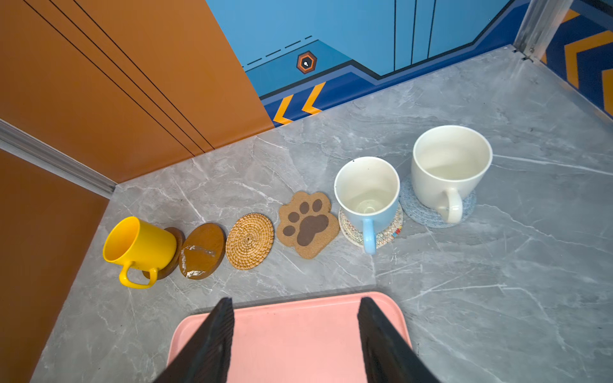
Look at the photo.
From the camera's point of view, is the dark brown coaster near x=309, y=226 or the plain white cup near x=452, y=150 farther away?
the dark brown coaster

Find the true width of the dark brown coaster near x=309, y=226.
11.2 cm

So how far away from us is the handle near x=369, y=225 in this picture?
26.4 cm

